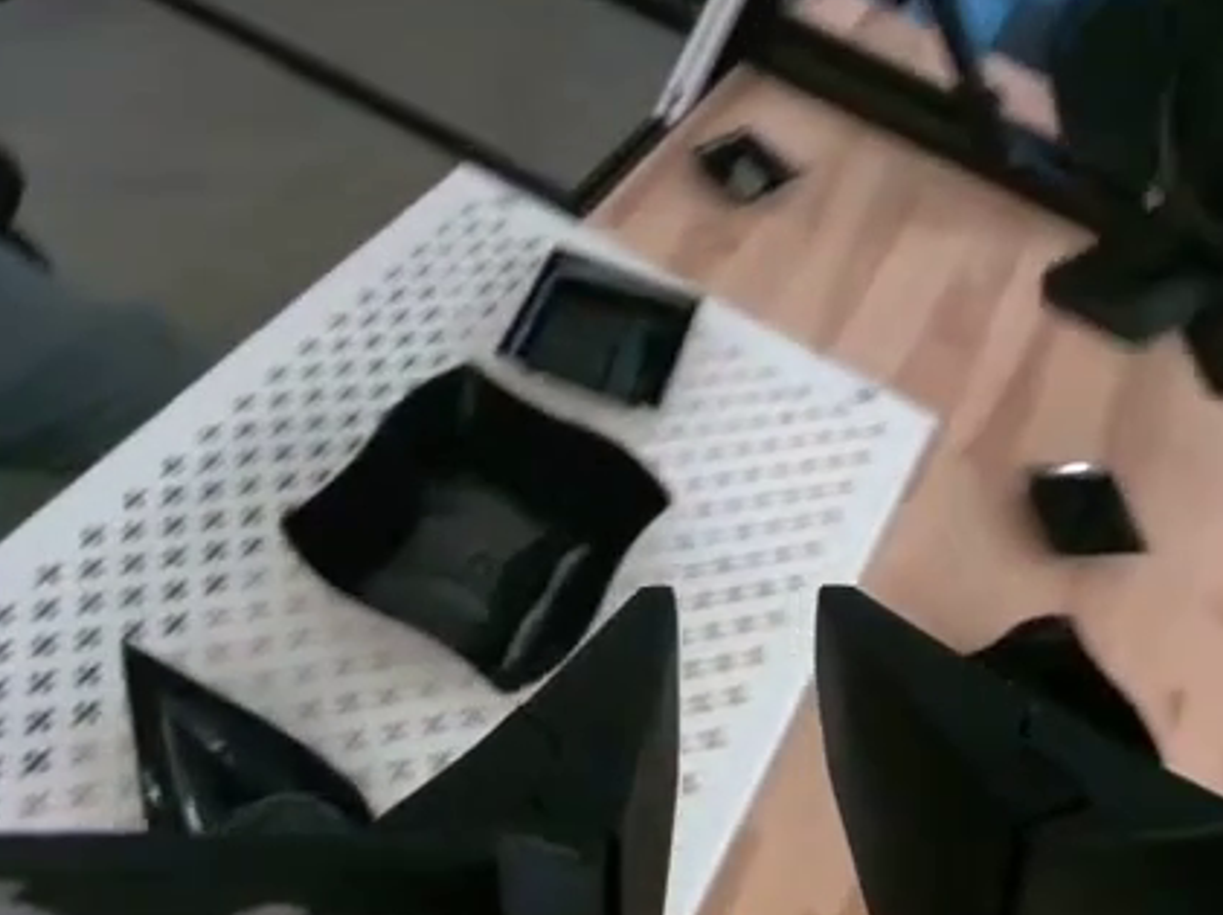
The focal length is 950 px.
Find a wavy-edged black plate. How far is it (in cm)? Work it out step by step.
Location: (472, 527)
Endpoints: (367, 444), (600, 598)
Span in the image = √((600 − 367)² + (598 − 444)²) = 279 px
Actual span ≈ 8.2 cm
Depth = focal length × actual span ÷ span in the image = 950 × 8.2 ÷ 279 = 27.9 cm
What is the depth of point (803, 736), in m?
0.457
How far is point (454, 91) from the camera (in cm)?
211.8
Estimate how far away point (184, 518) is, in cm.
29.4
